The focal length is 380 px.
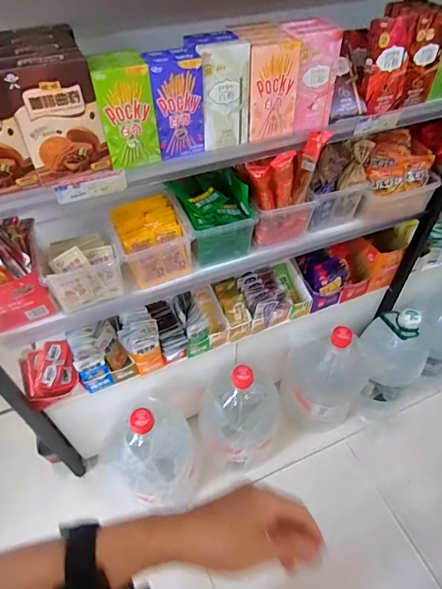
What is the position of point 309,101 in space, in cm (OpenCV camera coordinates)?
(15.9, -34.7, 68.9)

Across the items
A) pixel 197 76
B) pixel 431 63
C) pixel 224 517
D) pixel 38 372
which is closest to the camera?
pixel 224 517

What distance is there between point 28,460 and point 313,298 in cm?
112.7

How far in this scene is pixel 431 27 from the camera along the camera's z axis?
69.9cm

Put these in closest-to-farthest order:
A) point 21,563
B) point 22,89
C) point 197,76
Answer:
point 21,563
point 22,89
point 197,76

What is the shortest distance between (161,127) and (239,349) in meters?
0.79

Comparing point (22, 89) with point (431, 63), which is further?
point (431, 63)

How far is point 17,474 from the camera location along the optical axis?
4.337 feet

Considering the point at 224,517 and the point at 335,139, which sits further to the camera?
the point at 335,139

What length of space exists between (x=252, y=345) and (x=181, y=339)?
0.30 m

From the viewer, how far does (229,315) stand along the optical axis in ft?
3.63

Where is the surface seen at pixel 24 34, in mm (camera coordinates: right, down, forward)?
(-301, -400, 589)

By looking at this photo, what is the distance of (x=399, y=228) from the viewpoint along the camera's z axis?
4.000ft

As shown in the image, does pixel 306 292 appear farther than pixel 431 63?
Yes

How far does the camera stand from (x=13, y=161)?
0.57 meters

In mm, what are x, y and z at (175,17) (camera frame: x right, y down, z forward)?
(-99, -602, 834)

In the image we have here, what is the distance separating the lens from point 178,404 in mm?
1319

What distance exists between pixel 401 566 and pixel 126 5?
164.3cm

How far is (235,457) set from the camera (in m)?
1.21

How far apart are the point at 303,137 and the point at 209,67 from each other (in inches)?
9.22

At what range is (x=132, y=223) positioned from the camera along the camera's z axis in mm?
859

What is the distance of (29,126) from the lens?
544 mm

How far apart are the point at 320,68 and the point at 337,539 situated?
4.279 feet
